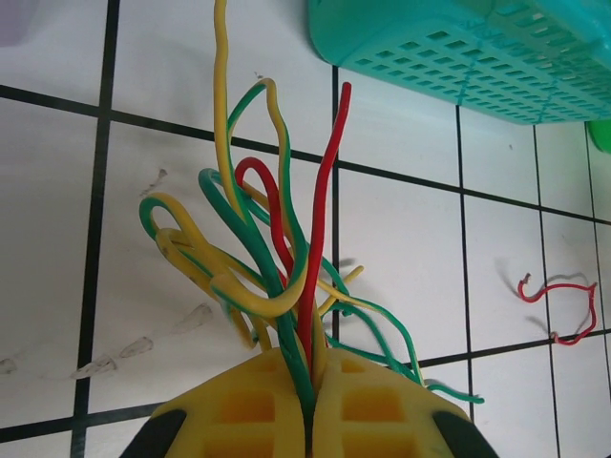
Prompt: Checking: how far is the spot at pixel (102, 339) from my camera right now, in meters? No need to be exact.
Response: 0.12 m

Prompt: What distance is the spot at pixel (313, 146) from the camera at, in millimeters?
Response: 175 mm

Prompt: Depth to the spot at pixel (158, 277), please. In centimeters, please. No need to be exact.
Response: 13 cm

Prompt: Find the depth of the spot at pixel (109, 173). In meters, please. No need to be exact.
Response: 0.13 m

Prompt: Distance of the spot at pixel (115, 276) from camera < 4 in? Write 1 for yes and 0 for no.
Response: 0

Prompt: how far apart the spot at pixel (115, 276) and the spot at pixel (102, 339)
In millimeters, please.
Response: 20 mm

